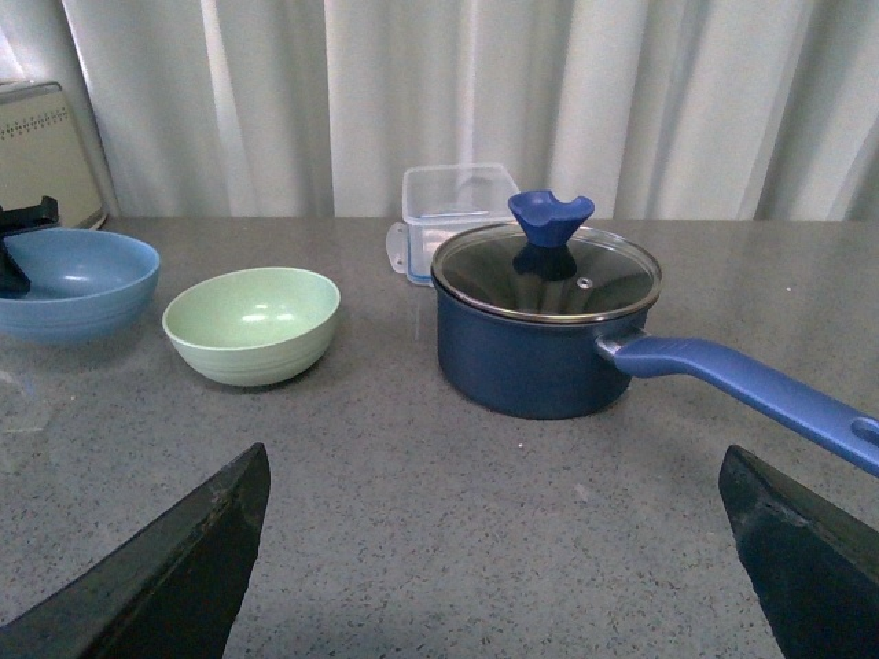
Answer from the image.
[request] Is the green bowl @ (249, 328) on the gripper's right or left side?
[reply] Left.
[request] Measured only along the gripper's pointing direction, how far away from the fingertips is the green bowl?
[reply] 34.6 centimeters.
